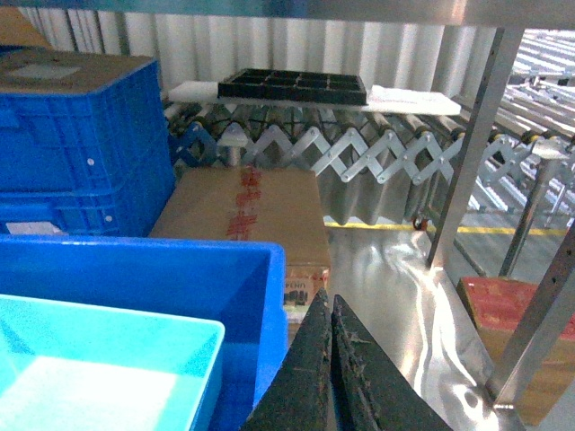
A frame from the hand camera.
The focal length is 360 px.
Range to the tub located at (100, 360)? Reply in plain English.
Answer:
I'd say 47.9 cm.
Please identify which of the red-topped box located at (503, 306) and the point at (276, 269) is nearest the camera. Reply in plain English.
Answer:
The point at (276, 269) is closer.
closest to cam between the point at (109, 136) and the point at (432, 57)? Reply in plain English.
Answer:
The point at (109, 136) is nearer.
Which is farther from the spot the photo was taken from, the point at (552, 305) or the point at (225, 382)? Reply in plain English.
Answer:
The point at (552, 305) is further.
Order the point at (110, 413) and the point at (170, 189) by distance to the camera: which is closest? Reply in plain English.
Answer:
I'd say the point at (110, 413).
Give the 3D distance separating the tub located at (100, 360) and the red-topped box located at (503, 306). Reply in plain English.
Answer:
About 93.2 cm, straight-line.
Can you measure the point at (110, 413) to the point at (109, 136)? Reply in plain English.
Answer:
They're about 42.0 cm apart.
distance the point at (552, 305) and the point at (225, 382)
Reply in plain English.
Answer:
Roughly 49.8 cm.
